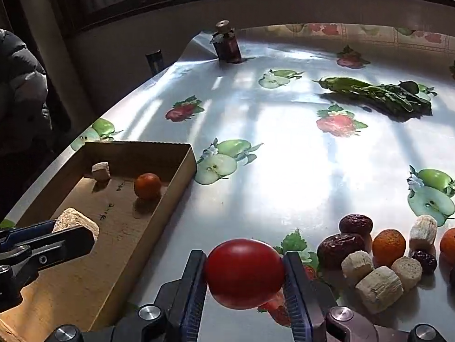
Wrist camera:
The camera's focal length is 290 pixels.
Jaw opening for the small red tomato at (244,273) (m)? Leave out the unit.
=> 0.030
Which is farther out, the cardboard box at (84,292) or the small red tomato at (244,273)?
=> cardboard box
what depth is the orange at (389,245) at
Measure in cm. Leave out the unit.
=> 21.5
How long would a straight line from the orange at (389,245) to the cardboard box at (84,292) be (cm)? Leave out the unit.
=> 29.7
